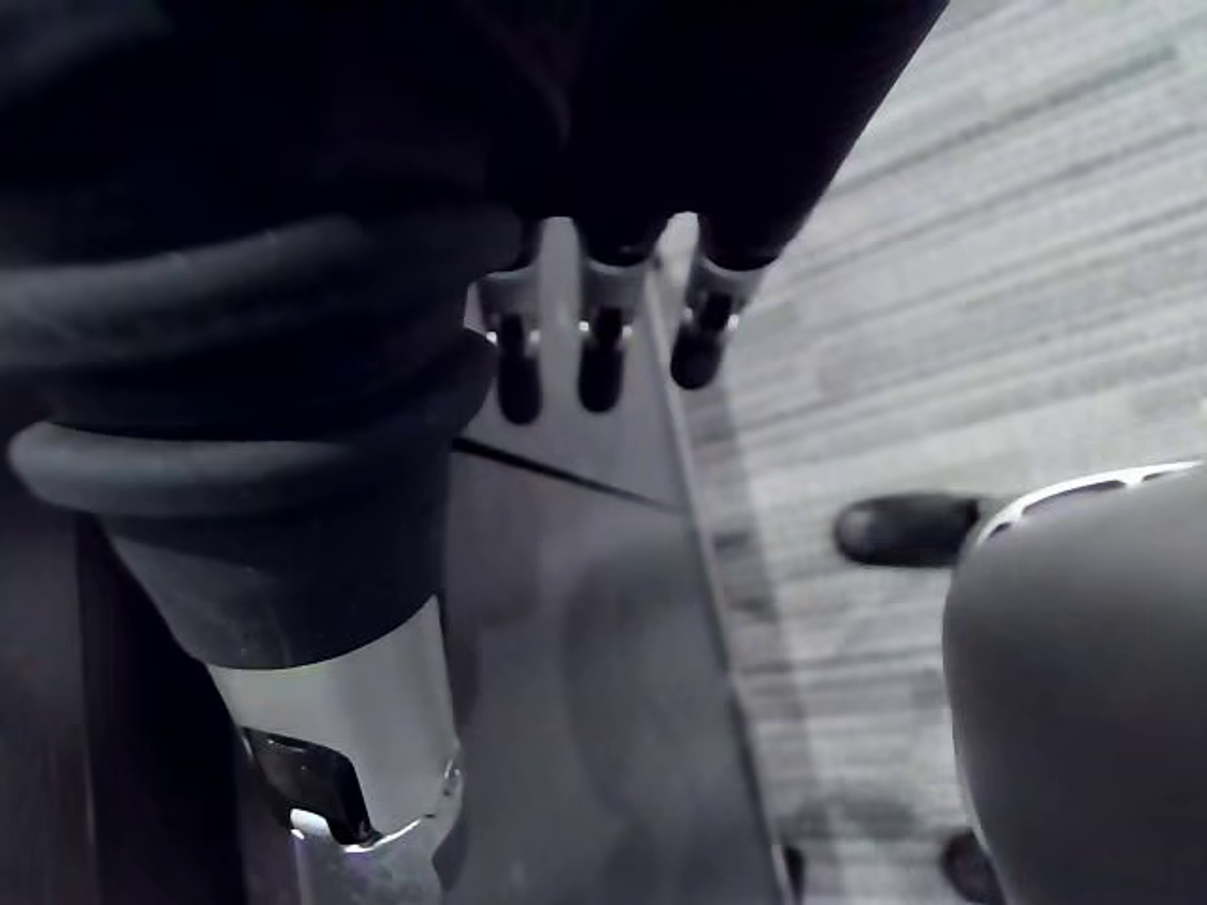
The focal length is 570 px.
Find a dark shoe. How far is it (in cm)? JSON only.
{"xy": [908, 528], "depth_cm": 52.2}
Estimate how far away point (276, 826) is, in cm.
10.8
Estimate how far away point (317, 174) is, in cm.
4.4
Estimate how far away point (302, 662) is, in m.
0.074
